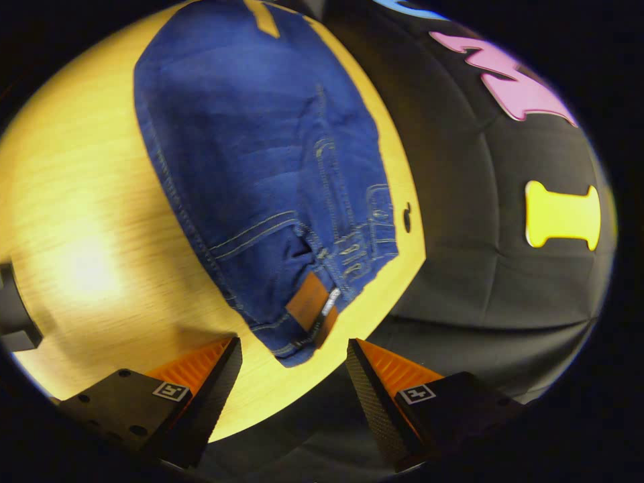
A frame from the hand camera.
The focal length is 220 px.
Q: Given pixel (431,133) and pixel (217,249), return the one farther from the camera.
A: Pixel (431,133)
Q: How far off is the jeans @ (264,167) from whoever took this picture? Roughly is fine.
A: 6 in
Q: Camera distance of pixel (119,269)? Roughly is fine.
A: 3 in
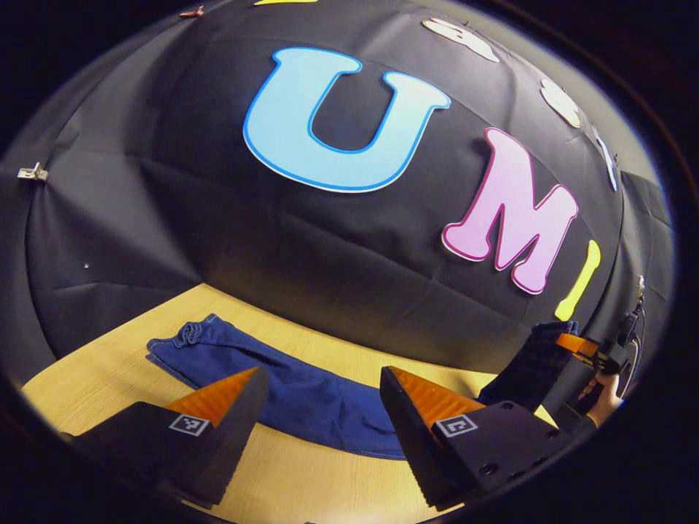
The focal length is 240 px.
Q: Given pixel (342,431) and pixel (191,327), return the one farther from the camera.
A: Pixel (191,327)
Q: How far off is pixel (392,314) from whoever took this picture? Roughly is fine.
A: 20 in
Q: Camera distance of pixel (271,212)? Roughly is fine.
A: 16 in
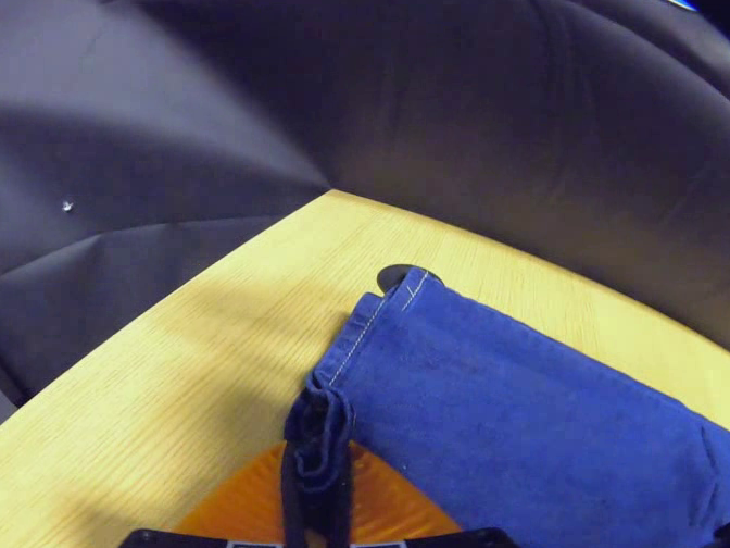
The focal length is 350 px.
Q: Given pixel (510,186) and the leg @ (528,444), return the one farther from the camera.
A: Pixel (510,186)
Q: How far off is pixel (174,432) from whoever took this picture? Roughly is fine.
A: 6 in
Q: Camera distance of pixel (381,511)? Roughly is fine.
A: 3 in
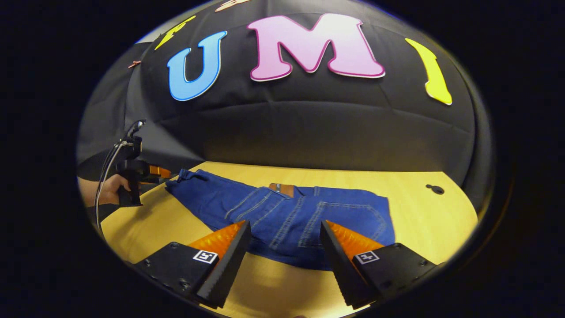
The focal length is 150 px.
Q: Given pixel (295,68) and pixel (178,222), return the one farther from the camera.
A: Pixel (295,68)
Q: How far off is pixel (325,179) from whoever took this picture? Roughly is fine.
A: 16 in
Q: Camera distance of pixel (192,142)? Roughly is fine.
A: 21 in
